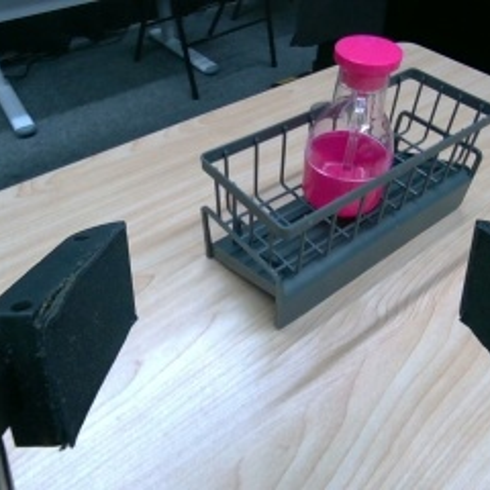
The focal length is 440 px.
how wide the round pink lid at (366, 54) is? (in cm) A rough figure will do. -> 4 centimetres.
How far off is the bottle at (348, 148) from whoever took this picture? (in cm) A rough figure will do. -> 30 centimetres.
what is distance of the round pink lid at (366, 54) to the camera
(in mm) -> 272 millimetres.
